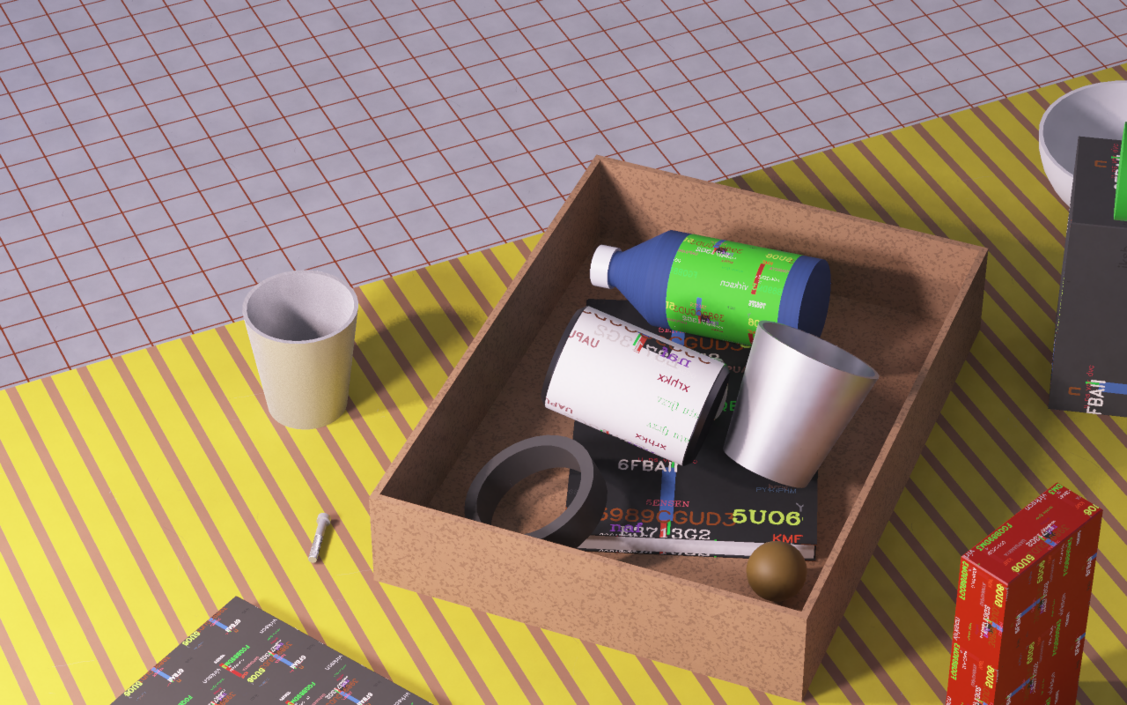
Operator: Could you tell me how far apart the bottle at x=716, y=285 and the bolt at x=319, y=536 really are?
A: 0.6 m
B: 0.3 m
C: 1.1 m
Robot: B
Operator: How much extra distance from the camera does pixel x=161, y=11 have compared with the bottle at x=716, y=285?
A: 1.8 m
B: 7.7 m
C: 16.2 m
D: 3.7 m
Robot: A
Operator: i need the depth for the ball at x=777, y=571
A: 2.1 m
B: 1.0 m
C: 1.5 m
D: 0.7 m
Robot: A
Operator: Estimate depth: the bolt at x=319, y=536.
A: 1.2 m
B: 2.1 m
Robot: B
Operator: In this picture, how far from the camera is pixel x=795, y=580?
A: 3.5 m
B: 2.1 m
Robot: B
